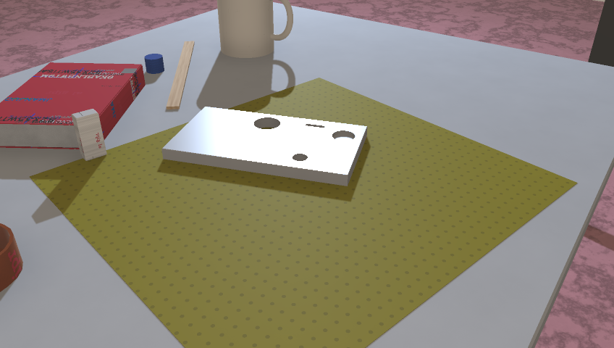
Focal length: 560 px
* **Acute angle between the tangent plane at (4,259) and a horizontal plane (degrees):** 90 deg
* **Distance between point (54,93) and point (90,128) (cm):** 13.0 cm
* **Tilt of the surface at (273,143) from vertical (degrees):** 90 deg
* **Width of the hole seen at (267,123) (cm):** 3.1 cm
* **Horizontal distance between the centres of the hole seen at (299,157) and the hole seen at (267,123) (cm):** 8.8 cm
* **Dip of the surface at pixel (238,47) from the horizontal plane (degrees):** 90 deg
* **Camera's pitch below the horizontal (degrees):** 31 deg
